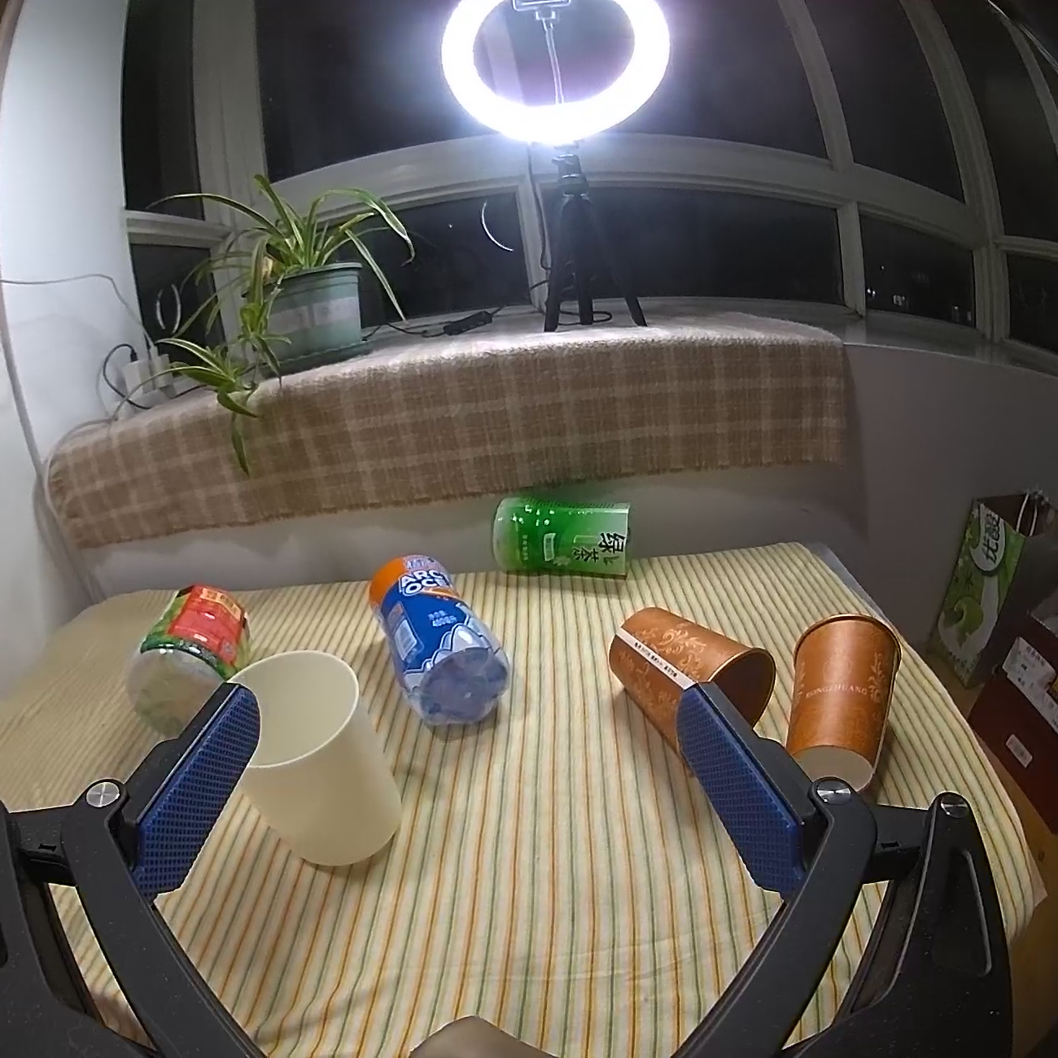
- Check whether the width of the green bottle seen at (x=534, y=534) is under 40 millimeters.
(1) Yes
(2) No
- 2
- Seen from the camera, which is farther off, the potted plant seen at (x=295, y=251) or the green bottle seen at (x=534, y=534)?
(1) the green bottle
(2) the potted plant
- 2
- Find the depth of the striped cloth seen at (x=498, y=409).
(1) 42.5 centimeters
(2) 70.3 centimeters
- 1
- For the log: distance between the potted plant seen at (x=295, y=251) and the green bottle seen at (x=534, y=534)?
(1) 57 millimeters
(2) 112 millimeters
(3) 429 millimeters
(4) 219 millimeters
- 3
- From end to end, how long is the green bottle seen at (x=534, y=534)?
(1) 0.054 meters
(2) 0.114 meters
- 2
